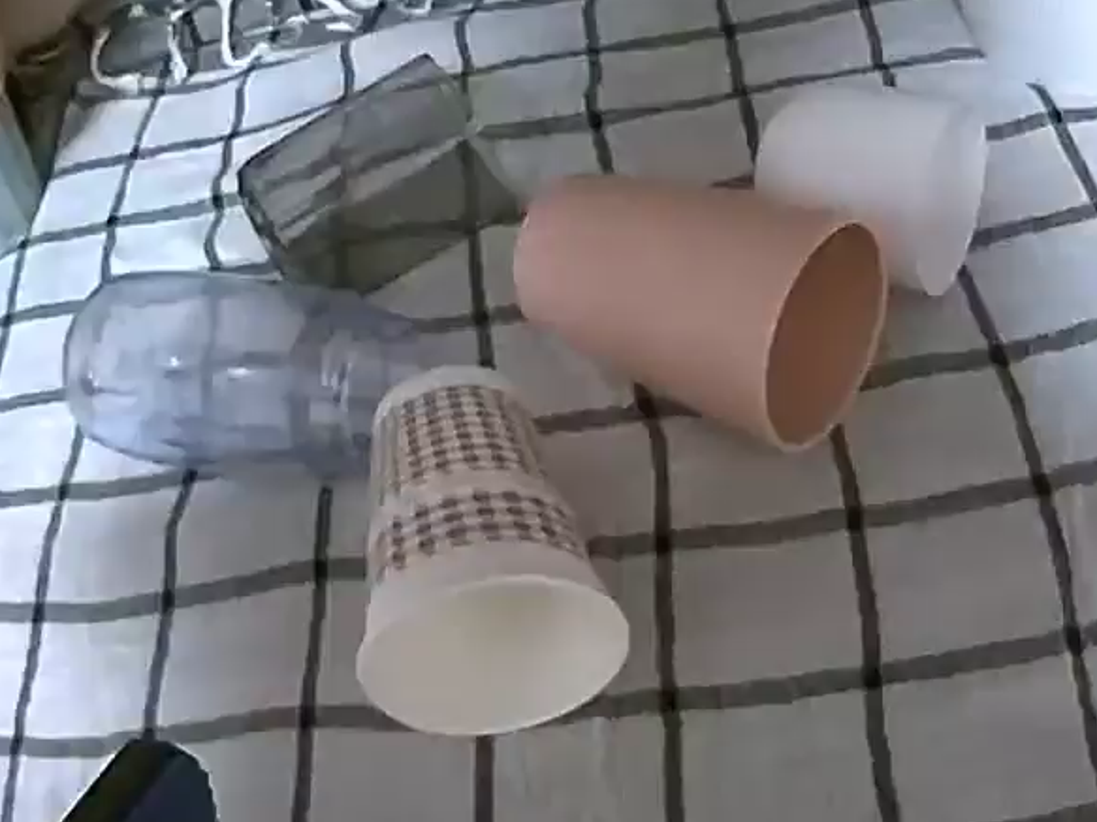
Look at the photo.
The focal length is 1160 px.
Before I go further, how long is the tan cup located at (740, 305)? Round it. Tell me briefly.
Roughly 12 centimetres.
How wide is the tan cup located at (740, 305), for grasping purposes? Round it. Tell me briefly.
Approximately 7 centimetres.
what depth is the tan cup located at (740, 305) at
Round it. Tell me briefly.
Around 32 centimetres.
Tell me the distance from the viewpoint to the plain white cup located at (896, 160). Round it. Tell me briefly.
Depth: 36 centimetres.
